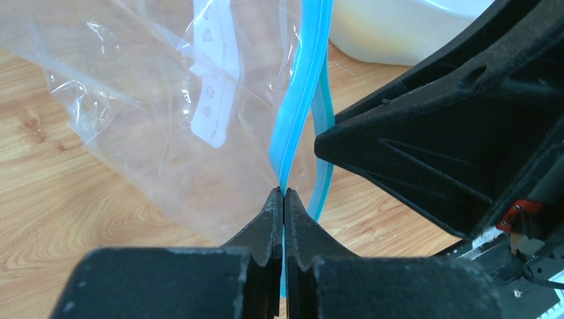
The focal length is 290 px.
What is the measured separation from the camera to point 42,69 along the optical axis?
28.3cm

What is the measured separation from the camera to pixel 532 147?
83 millimetres

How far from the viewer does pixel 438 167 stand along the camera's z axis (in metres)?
0.111

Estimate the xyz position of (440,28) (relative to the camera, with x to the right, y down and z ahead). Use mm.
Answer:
(130, -114, 242)

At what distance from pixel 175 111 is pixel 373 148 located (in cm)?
23.9

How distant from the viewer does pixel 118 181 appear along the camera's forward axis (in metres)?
0.282

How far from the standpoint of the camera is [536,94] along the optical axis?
0.075 m

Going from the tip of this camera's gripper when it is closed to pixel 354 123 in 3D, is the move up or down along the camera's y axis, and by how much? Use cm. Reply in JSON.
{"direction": "up", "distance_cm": 3.4}

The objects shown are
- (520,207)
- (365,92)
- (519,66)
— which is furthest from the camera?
(365,92)

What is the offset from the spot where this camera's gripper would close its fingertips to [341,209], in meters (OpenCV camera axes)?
(0.061, 0.035, 0.169)

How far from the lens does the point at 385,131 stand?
0.114m

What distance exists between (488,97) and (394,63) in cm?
27.4

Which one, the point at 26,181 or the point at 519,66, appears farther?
the point at 26,181

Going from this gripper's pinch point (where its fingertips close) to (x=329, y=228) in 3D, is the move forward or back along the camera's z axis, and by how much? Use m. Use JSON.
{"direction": "forward", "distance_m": 0.164}

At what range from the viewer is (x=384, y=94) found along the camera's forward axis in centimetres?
13.5

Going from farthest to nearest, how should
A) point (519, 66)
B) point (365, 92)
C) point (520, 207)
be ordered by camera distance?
point (365, 92), point (520, 207), point (519, 66)

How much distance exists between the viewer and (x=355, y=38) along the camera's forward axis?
0.294 m

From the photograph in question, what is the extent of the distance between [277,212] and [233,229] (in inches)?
7.73

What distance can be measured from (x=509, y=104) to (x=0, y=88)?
0.394 m

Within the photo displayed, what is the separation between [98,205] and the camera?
0.906 feet

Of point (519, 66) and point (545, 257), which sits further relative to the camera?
point (545, 257)

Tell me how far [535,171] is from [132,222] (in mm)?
303

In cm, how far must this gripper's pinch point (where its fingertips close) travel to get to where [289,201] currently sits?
2.3

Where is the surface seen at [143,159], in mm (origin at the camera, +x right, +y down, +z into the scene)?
(-145, -3, 289)

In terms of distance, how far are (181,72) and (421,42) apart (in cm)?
24.6

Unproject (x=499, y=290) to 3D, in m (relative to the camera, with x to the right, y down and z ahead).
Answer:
(0.251, 0.151, 0.336)

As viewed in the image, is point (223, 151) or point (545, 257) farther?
point (545, 257)
